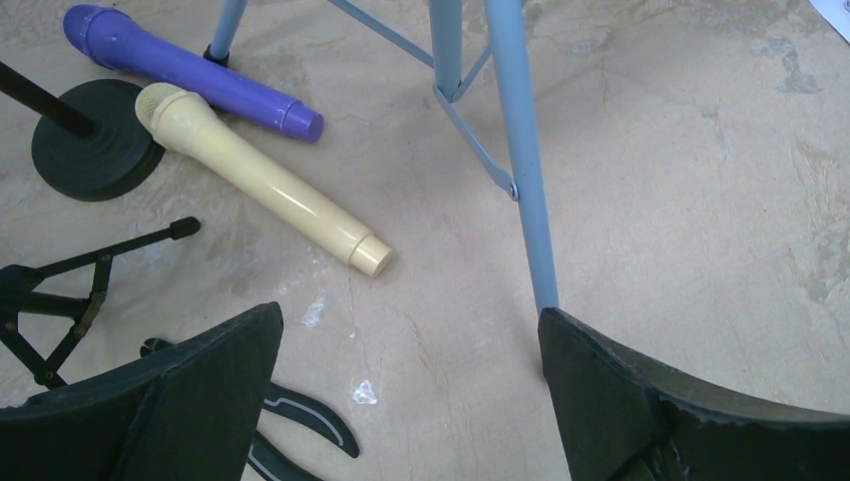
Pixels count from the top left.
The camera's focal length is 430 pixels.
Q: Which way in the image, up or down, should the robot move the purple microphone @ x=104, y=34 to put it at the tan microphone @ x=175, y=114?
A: down
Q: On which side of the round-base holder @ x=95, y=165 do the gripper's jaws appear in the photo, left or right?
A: right
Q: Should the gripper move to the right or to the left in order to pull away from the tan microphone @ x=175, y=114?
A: right
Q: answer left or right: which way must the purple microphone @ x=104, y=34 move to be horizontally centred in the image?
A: right
